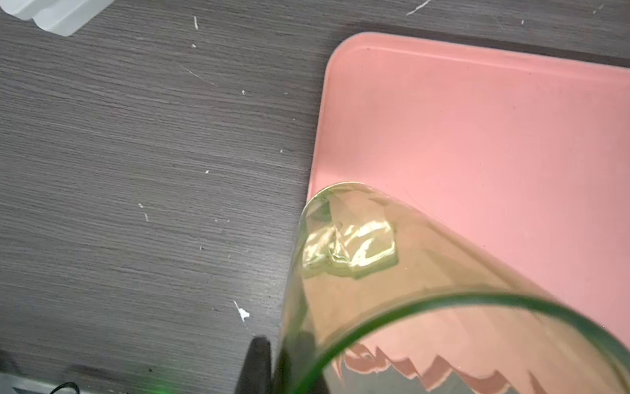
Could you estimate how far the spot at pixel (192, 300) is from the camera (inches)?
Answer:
12.2
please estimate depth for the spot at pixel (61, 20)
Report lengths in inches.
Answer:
9.3
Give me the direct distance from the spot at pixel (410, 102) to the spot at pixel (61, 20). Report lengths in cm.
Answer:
29.2
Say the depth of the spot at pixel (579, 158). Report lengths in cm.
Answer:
30.3
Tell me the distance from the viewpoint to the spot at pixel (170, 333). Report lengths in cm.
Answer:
31.4
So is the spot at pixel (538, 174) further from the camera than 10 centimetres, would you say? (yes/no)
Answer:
yes
